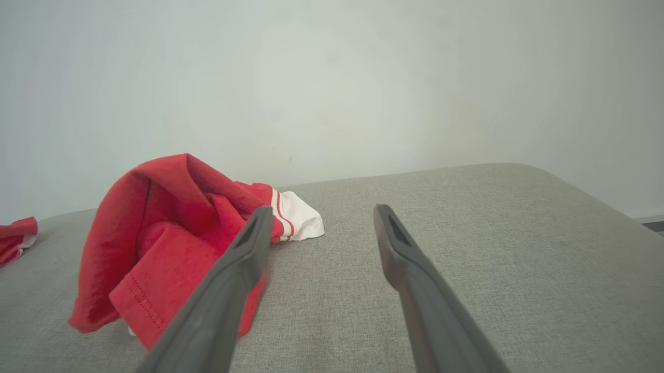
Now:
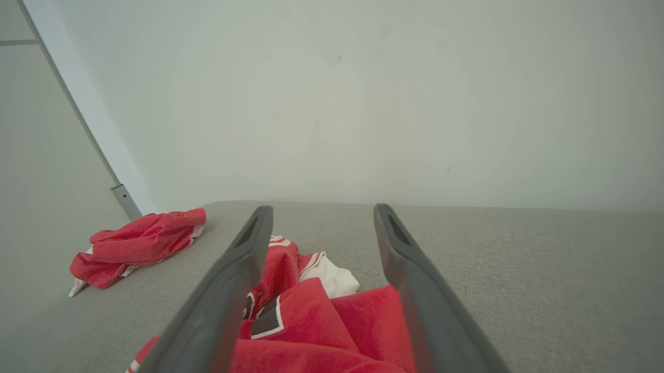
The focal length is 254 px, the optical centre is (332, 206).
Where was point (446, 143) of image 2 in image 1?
[283, 138]
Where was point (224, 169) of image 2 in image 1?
[63, 179]
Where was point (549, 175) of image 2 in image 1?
[357, 159]
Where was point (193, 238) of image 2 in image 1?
[22, 249]
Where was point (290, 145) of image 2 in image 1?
[139, 147]
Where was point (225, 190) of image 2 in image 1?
[67, 203]
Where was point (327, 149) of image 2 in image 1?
[179, 149]
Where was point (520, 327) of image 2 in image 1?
[293, 248]
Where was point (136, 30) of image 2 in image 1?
out of view
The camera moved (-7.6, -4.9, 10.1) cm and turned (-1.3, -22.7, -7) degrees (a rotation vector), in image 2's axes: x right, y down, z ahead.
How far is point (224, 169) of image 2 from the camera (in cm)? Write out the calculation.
In image 1: (63, 179)
Lens distortion: too large to triangulate
Depth ~ 78.2 cm
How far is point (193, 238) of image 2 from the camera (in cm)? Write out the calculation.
In image 1: (22, 249)
Lens distortion: too large to triangulate
Depth ~ 44.2 cm
